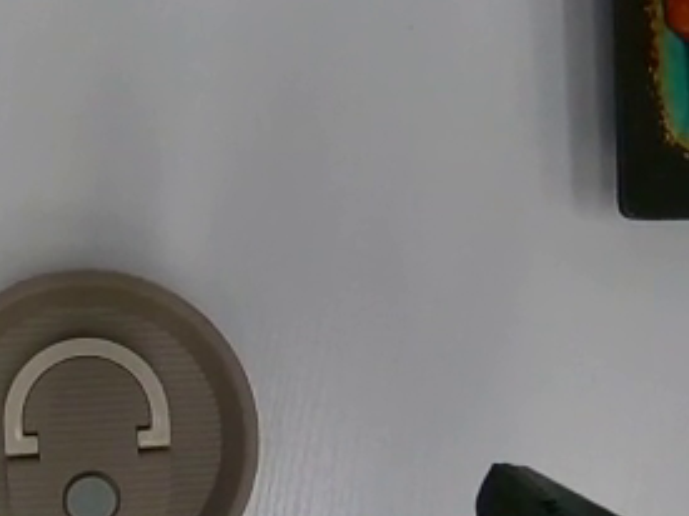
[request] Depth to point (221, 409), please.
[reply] 33.2 centimeters.
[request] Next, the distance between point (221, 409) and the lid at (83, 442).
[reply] 4.9 centimeters.
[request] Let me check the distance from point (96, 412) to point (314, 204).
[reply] 10.9 centimeters.
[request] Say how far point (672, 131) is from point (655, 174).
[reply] 2.1 centimeters.
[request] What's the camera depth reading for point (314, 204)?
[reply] 35.8 centimeters.
